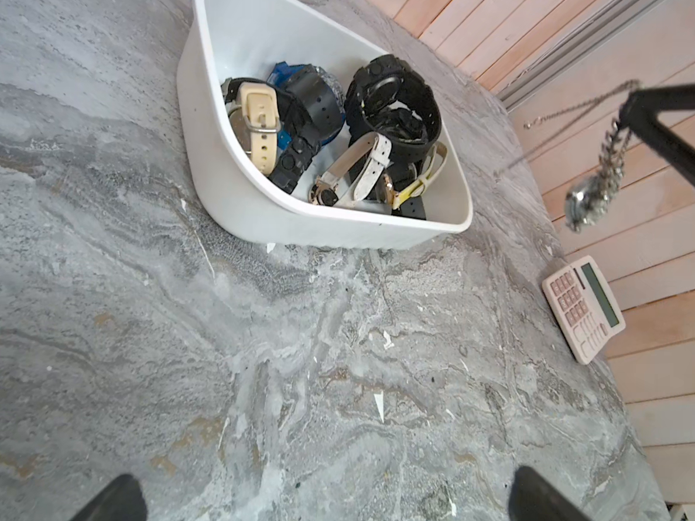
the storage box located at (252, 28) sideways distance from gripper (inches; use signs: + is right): -2
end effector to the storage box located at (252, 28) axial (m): 0.25
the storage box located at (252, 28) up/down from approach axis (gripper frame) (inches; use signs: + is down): -4
